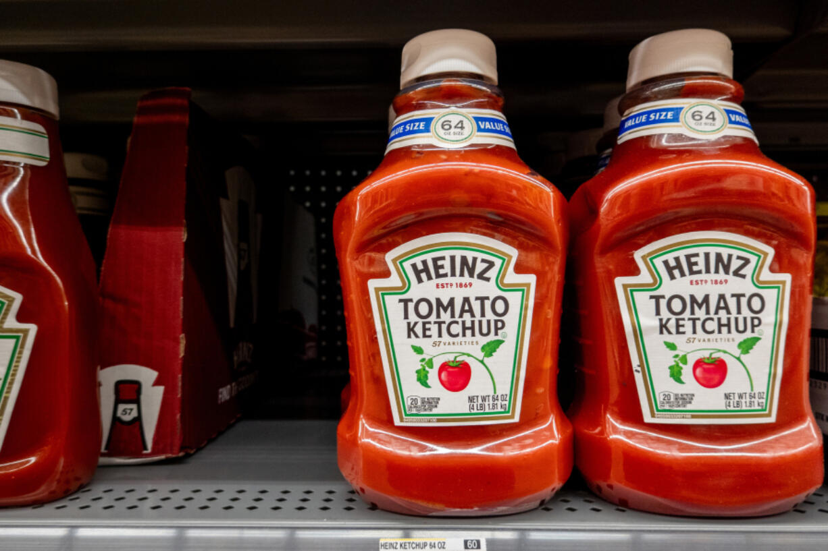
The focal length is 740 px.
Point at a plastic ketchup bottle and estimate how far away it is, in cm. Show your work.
Position in the image: (453, 300)
Endpoints: (446, 32), (456, 512)
Size in the image = √((456 − 446)² + (512 − 32)²) = 480 px
Physical size ≈ 26.5 cm
Depth = focal length × physical size ÷ size in the image = 740 × 26.5 ÷ 480 = 40.9 cm
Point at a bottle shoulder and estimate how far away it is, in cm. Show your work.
Position in the image: (695, 185)
Endpoints: (581, 186), (807, 183)
Size in the image = √((807 − 581)² + (186 − 183)²) = 226 px
Physical size ≈ 12.2 cm
Depth = focal length × physical size ÷ size in the image = 740 × 12.2 ÷ 226 = 39.9 cm
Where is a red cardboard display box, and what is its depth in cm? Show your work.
Position in the image: (179, 284)
Endpoints: (162, 456), (189, 92)
Size in the image = √((189 − 162)² + (456 − 92)²) = 365 px
Physical size ≈ 24.1 cm
Depth = focal length × physical size ÷ size in the image = 740 × 24.1 ÷ 365 = 48.9 cm
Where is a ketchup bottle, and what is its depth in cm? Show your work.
Position in the image: (692, 300)
Endpoints: (679, 32), (702, 512)
Size in the image = √((702 − 679)² + (512 − 32)²) = 481 px
Physical size ≈ 26.3 cm
Depth = focal length × physical size ÷ size in the image = 740 × 26.3 ÷ 481 = 40.5 cm
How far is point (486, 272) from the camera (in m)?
0.41
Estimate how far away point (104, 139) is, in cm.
67.1
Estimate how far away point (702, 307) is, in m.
0.40
